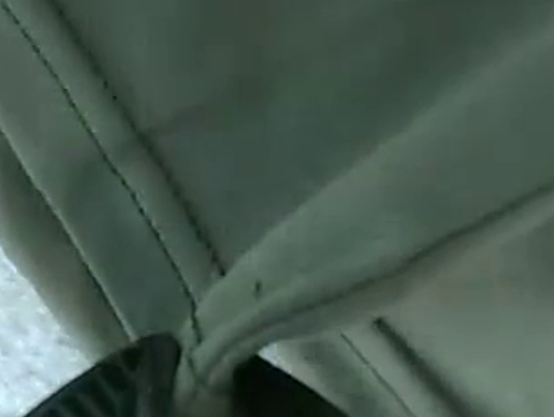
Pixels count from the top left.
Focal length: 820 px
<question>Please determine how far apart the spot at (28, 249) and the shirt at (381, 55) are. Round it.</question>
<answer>0.07 meters</answer>
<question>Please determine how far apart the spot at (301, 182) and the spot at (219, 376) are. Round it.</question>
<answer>0.04 meters</answer>
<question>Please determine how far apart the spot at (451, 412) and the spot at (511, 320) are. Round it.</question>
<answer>0.02 meters</answer>
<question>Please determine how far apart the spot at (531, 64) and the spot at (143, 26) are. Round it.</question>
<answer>0.06 meters</answer>
